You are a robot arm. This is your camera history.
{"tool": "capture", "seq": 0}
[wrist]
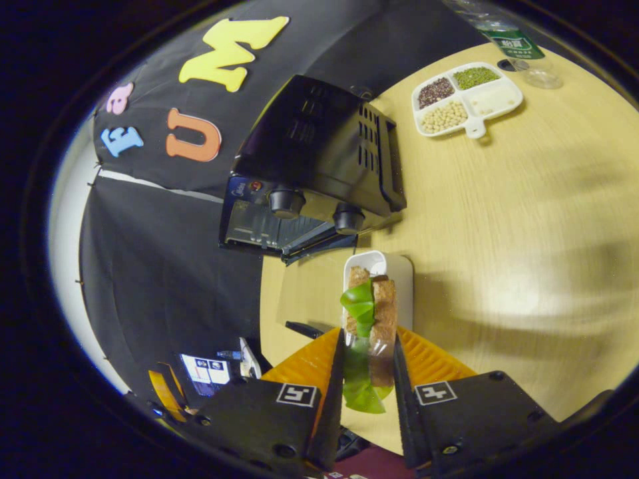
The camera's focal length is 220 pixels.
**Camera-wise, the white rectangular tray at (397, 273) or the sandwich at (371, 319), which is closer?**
the sandwich

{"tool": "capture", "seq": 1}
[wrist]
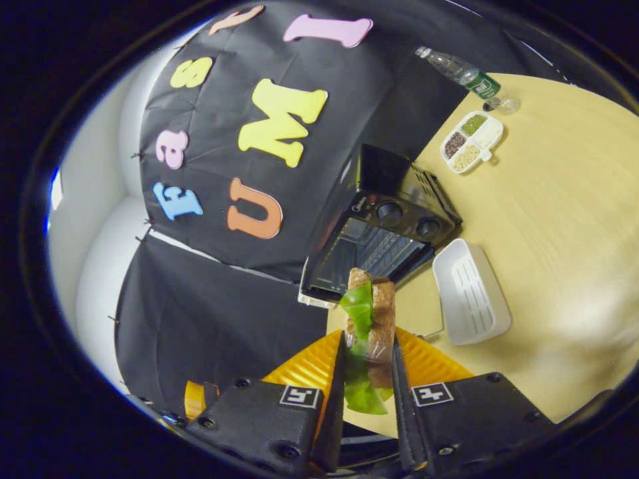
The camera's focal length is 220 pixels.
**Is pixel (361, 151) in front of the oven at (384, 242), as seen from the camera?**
yes

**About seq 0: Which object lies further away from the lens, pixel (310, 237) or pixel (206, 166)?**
pixel (206, 166)

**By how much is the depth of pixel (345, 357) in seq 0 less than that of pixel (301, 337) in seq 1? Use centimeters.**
110.2 cm

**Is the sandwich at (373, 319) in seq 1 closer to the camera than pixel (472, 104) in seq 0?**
yes

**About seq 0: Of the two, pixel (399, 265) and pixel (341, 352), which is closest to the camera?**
pixel (341, 352)

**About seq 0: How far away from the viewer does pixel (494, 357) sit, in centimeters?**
11.2 cm

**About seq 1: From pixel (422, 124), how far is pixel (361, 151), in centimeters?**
36.8 cm

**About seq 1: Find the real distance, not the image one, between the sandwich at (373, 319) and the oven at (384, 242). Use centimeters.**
42.8 cm

